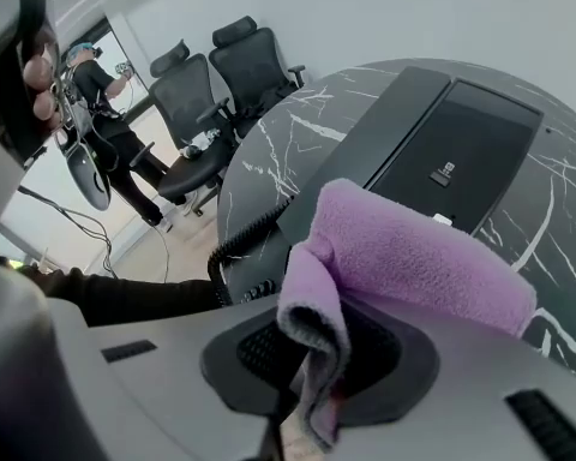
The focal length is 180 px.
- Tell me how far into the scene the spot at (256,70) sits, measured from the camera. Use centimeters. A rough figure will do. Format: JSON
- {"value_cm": 102}
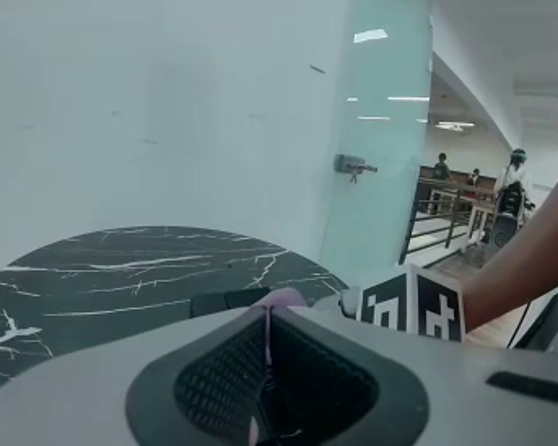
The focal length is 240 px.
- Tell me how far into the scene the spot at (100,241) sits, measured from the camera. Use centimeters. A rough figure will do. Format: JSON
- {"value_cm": 60}
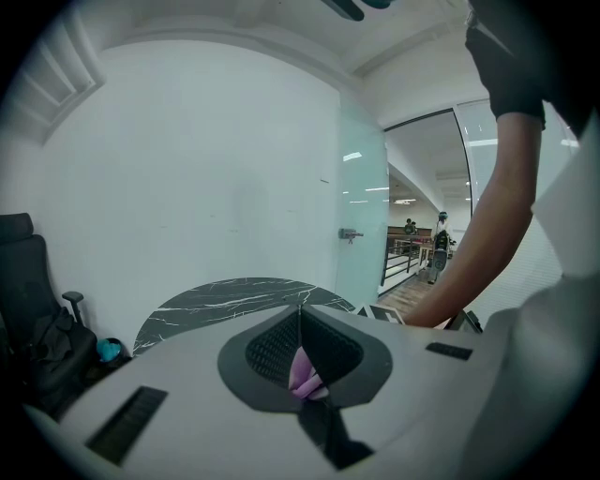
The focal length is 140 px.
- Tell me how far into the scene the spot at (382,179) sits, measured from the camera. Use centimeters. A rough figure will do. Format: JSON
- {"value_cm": 137}
